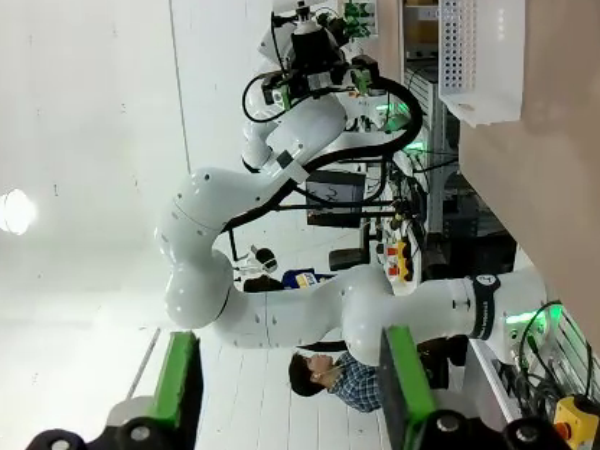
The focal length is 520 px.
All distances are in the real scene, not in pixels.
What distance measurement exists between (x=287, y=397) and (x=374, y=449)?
59.4 cm

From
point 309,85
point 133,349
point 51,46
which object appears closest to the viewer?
point 309,85

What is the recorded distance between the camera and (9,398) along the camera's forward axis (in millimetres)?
2640

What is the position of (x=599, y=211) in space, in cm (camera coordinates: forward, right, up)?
(49.7, 32.3, 1.4)

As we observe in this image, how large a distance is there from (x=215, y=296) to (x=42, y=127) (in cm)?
409.1

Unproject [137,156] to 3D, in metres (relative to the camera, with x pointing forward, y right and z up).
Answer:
(4.431, -1.437, 0.609)

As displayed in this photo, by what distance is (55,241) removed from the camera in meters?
4.640

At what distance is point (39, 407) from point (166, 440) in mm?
3101

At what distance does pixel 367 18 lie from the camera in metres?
2.132

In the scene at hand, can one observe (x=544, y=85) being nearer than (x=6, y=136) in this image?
Yes

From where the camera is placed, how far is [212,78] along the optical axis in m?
4.265

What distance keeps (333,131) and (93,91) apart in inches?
153.16

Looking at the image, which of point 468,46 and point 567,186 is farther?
point 468,46

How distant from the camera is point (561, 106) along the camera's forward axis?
0.567 m

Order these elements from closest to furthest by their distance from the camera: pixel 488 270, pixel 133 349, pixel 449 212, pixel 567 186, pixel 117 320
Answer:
1. pixel 567 186
2. pixel 449 212
3. pixel 488 270
4. pixel 133 349
5. pixel 117 320

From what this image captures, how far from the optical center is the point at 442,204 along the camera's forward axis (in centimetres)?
205.6

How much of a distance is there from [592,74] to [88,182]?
15.008 ft

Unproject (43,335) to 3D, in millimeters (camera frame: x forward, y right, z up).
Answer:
(3284, -1787, -783)

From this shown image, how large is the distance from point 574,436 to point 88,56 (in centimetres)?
440.0

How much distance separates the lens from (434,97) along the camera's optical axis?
6.060ft

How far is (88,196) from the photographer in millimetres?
4519

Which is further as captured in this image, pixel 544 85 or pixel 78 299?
pixel 78 299

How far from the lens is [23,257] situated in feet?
14.259
